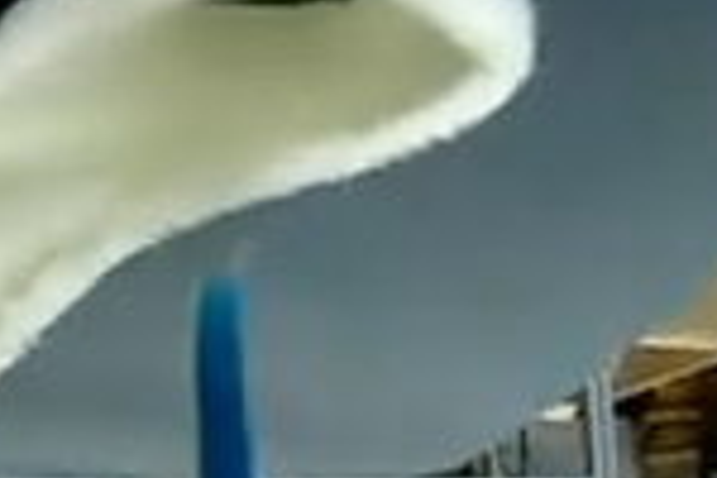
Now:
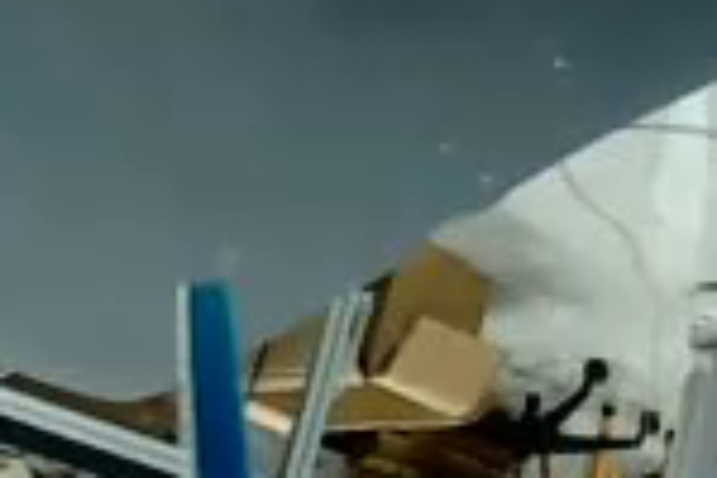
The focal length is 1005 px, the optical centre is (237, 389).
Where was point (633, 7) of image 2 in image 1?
out of view
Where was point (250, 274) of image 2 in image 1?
[560, 342]
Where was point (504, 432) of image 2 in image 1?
out of view
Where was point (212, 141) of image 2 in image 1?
[510, 252]
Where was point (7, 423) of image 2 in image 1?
out of view
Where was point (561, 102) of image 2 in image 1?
out of view
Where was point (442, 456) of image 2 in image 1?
out of view
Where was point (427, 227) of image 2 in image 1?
out of view
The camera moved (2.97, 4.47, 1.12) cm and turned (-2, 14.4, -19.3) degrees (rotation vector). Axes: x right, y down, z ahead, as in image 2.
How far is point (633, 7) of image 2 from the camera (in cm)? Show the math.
In image 1: out of view, so can't triangulate
Depth ≈ 20.6 cm
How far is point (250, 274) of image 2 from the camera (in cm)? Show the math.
In image 1: (560, 342)
Lens distortion: too large to triangulate
Depth ≈ 44.5 cm
